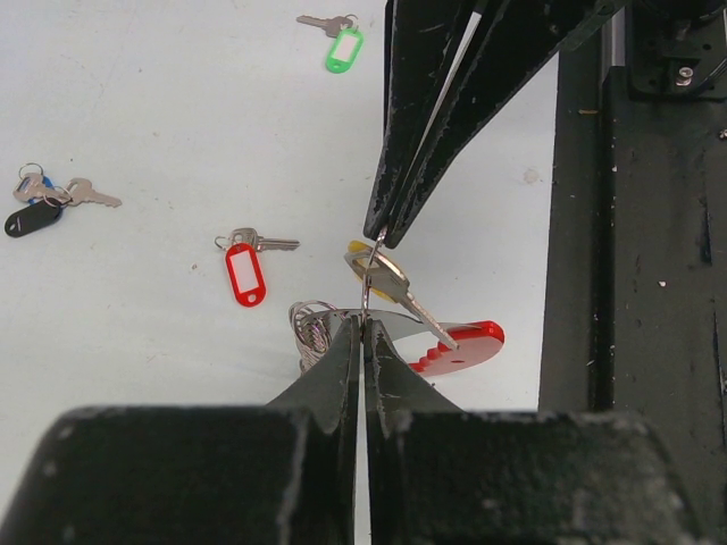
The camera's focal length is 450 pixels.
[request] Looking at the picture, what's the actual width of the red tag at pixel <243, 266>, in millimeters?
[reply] 22
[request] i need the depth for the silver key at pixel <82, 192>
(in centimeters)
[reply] 35.8
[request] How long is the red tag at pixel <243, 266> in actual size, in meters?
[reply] 0.048
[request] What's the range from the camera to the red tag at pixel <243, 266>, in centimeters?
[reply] 31.7
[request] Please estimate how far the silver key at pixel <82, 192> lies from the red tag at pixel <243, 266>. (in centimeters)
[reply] 16.1
